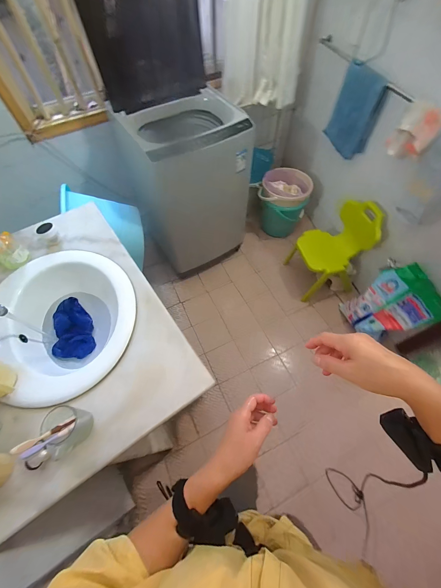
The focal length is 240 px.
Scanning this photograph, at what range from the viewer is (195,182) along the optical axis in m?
1.470

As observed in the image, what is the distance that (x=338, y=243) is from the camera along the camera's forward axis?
5.029 feet

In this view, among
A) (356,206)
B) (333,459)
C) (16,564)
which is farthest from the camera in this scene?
(356,206)

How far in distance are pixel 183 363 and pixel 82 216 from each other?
70.3 cm

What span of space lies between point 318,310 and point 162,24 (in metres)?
1.843

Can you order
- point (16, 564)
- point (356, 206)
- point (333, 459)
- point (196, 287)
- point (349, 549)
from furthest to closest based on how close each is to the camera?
point (196, 287) > point (356, 206) > point (333, 459) > point (349, 549) > point (16, 564)

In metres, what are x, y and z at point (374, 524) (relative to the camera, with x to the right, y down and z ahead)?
(0.709, 1.063, 1.103)

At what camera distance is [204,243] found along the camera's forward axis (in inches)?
66.31

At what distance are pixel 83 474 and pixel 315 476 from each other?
1121mm

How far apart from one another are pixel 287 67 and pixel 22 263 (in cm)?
180.5

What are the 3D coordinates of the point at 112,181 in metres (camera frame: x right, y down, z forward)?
(-0.689, -0.716, 1.521)

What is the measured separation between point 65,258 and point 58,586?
0.824 metres

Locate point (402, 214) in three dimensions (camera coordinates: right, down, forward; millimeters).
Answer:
(936, -409, 1233)

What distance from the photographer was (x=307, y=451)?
4.052ft

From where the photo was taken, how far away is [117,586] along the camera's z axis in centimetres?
27.6

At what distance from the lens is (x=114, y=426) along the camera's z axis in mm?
582

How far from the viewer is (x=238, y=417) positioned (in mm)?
377

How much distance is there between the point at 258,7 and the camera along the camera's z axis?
1236 mm

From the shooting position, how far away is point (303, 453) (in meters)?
1.230

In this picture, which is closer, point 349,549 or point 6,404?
point 6,404

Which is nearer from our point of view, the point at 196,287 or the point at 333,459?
the point at 333,459

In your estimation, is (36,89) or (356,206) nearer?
(36,89)

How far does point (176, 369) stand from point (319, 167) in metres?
1.911
